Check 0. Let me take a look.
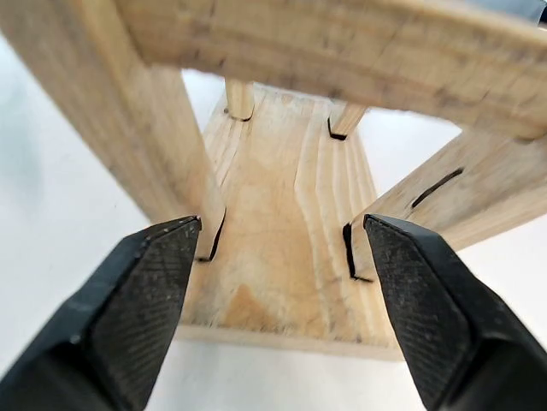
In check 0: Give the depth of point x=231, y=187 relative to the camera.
The distance from the camera to point x=231, y=187 is 174mm.
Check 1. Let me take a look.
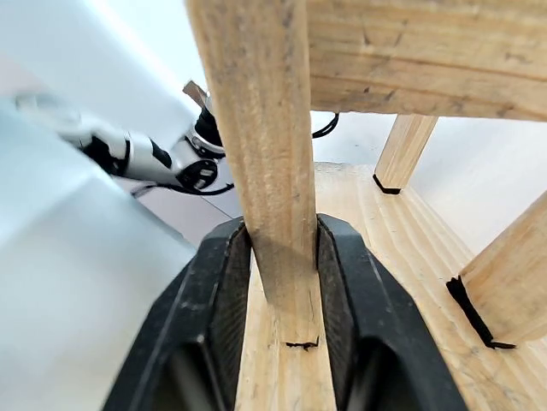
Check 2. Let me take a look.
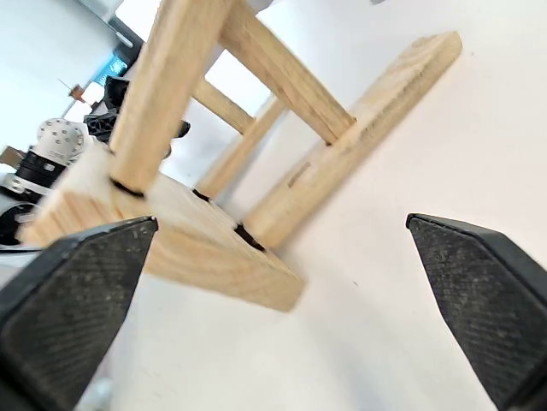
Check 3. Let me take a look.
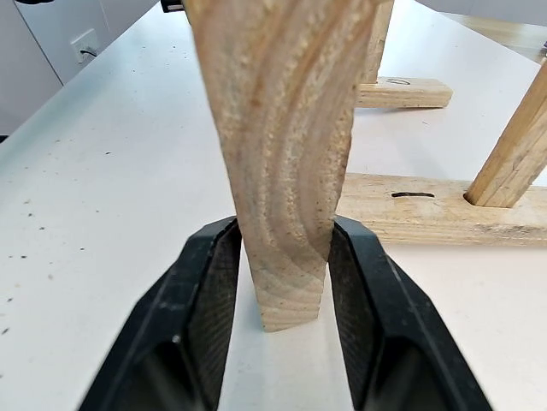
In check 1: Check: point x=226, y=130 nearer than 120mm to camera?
yes
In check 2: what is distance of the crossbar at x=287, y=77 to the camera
Seen from the camera, the crossbar at x=287, y=77 lies at a depth of 177mm.
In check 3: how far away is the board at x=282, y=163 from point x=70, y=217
distance from point x=70, y=217 to the board at x=282, y=163 is roughly 156mm
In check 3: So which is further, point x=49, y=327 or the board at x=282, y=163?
In terms of distance to the camera, between point x=49, y=327 and the board at x=282, y=163 the larger belongs to point x=49, y=327.
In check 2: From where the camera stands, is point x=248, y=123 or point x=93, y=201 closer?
Comparing point x=248, y=123 and point x=93, y=201, the smaller distance from the camera belongs to point x=93, y=201.
